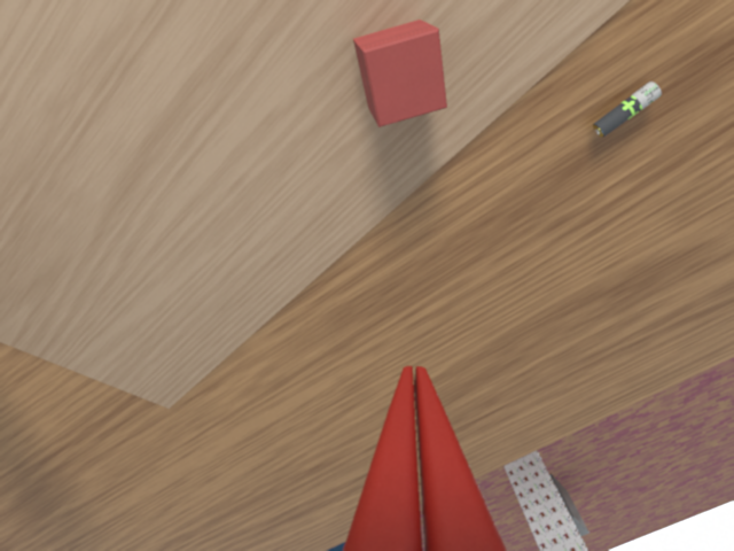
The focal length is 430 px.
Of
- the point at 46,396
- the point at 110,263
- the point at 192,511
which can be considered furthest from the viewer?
the point at 192,511

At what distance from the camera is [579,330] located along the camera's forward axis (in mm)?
521

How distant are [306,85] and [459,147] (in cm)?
13.1

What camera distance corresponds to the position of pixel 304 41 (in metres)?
0.290

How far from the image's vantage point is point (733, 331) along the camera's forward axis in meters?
0.572

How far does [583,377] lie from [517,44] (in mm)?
448

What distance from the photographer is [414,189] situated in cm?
36.9

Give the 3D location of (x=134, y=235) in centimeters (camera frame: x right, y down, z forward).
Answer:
(-19.3, -3.3, 35.5)

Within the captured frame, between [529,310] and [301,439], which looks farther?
[301,439]

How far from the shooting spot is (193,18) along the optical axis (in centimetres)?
27.2

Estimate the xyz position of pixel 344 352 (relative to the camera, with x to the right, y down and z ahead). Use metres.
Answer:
(-0.025, 0.087, 0.481)

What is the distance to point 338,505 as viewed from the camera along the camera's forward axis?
691 mm

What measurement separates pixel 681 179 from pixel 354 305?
33.9cm

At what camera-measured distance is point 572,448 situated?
2431 millimetres

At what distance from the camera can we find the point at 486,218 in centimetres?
40.2

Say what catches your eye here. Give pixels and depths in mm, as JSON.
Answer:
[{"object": "block", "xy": [401, 71], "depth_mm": 266}, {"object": "battery", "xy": [626, 109], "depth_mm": 344}]

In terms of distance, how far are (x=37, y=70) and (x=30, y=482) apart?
1.672 feet

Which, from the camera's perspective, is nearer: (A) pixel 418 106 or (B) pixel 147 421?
(A) pixel 418 106
